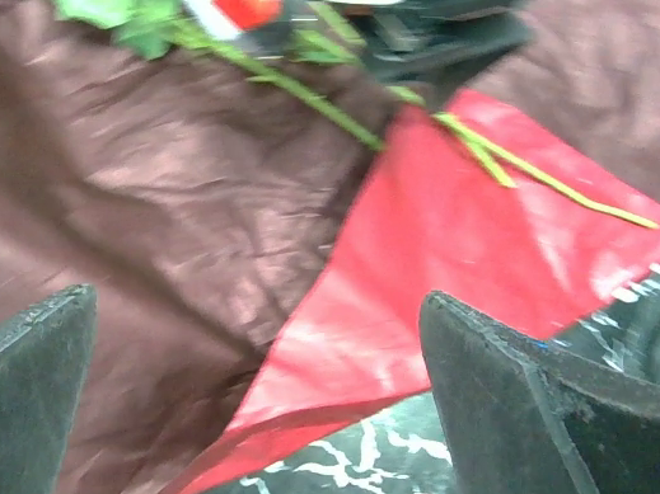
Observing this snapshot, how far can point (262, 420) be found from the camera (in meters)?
0.267

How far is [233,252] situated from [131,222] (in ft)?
0.223

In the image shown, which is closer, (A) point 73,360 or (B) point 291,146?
(A) point 73,360

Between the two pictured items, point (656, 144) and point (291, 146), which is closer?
point (291, 146)

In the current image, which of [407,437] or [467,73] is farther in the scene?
[407,437]

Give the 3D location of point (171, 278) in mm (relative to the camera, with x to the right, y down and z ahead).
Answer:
(-101, 20, 338)

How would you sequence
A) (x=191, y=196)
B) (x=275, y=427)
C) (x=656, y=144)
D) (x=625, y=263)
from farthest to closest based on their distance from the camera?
1. (x=656, y=144)
2. (x=625, y=263)
3. (x=191, y=196)
4. (x=275, y=427)

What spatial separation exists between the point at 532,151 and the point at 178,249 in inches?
10.38

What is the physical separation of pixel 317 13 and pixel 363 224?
0.459 feet

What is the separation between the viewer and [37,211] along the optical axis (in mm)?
310

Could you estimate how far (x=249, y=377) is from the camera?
32.7 cm

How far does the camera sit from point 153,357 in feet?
1.028

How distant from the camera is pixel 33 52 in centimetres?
35.7

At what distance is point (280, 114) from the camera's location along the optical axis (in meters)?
0.385

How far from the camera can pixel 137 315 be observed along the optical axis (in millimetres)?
313

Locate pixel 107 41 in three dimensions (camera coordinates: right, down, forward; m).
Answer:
(-0.157, -0.146, 0.368)

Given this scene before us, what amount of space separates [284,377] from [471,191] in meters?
0.193

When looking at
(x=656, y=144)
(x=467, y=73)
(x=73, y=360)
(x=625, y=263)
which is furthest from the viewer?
(x=656, y=144)

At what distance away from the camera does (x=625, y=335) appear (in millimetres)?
413

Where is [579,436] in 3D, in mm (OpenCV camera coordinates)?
(34, 26, 80)

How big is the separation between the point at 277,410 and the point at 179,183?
16.8 cm

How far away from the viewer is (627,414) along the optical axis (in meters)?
0.071

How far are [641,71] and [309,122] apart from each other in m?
0.265
